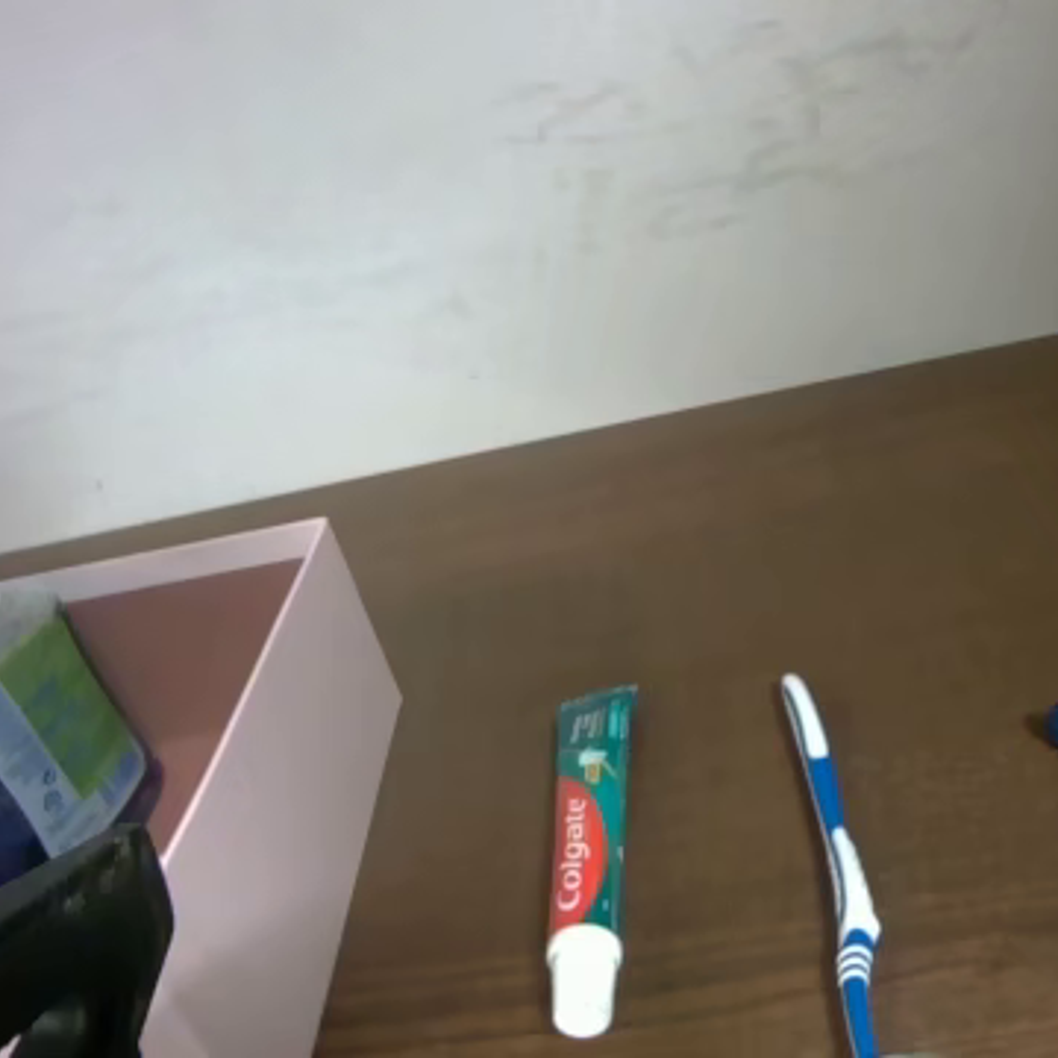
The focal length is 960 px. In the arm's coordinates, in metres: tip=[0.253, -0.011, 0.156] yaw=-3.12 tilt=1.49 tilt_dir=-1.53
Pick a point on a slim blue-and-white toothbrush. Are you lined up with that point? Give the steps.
Slim blue-and-white toothbrush: at (856, 921)
Where the gripper would land if it went straight down: below the picture
Offset right in the picture ≈ 0.034 m
Offset up in the picture ≈ 0.108 m
Picture right, in the arm's axes = (cos(yaw), sin(yaw)) = (cos(-3.12), sin(-3.12)) = (-1.000, -0.022)
Picture up, in the arm's axes = (-sin(yaw), cos(yaw)) = (0.022, -1.000)
Move = offset right × picture right + offset up × picture up = 0.034 × (-1.000, -0.022) + 0.108 × (0.022, -1.000) = (-0.032, -0.109) m
Goal = tip + move = (0.253, -0.011) + (-0.032, -0.109) = (0.221, -0.120) m
Distance to move = √((-0.032)² + (-0.109)²) = 0.114 m
Lined up (within 0.02 m)? 0.114 ≥ 0.02, so no
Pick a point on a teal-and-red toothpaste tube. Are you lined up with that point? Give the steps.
Teal-and-red toothpaste tube: at (595, 718)
Where the gripper would land if it went straight down: below the picture
Offset right in the picture ≈ -0.042 m
Offset up in the picture ≈ 0.210 m
Picture right, in the arm's axes = (cos(yaw), sin(yaw)) = (cos(-3.12), sin(-3.12)) = (-1.000, -0.022)
Picture up, in the arm's axes = (-sin(yaw), cos(yaw)) = (0.022, -1.000)
Move = offset right × picture right + offset up × picture up = -0.042 × (-1.000, -0.022) + 0.210 × (0.022, -1.000) = (0.047, -0.209) m
Goal = tip + move = (0.253, -0.011) + (0.047, -0.209) = (0.300, -0.220) m
Distance to move = √(0.047² + (-0.209)²) = 0.214 m
Lined up (within 0.02 m)? 0.214 ≥ 0.02, so no
